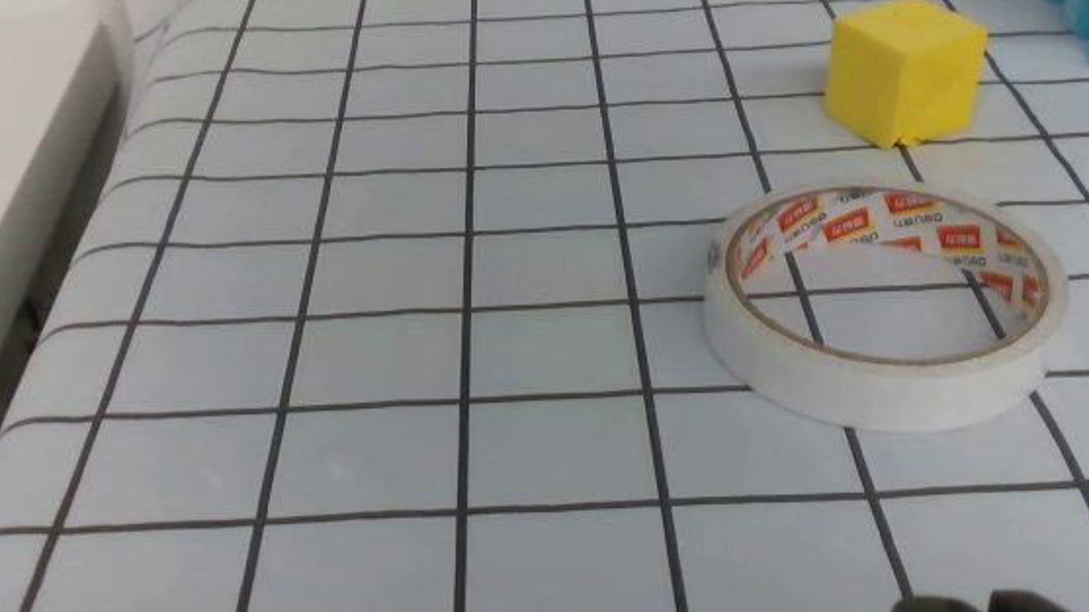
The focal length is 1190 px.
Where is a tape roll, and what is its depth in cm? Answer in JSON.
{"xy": [871, 388], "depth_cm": 30.3}
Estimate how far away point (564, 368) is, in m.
0.337
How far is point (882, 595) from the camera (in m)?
0.269
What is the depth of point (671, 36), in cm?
50.7
